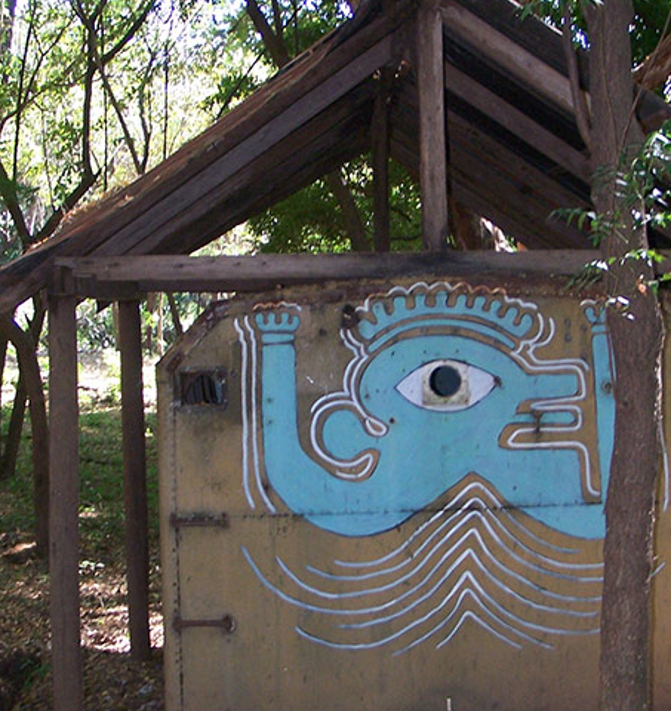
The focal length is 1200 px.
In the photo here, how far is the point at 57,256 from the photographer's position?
19.2 feet

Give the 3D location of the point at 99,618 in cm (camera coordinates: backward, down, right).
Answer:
(-959, 208, -186)

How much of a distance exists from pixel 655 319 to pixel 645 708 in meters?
1.35

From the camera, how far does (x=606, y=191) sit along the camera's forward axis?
402 cm

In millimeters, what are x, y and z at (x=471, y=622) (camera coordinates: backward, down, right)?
(-6078, 1362, 694)

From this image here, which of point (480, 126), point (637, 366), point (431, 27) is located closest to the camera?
point (637, 366)

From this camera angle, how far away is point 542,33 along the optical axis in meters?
5.68

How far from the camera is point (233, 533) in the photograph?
6.02m

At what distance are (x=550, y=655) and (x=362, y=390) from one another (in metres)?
1.67

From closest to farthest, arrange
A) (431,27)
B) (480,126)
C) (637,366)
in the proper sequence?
(637,366)
(431,27)
(480,126)

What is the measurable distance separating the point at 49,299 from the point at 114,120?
15888mm

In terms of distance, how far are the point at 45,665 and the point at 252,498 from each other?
297cm

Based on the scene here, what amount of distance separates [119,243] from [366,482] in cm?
170

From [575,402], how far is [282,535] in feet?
5.34

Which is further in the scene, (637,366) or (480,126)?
(480,126)

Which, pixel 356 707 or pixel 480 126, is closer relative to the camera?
pixel 356 707

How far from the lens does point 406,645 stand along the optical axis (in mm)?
6064

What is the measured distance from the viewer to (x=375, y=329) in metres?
6.06

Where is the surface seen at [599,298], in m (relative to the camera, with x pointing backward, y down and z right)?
(-6.10, -0.29, 1.35)

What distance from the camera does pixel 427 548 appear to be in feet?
19.9

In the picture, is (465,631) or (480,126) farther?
(480,126)

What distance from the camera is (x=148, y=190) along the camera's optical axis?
19.3 ft

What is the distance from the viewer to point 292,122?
607cm
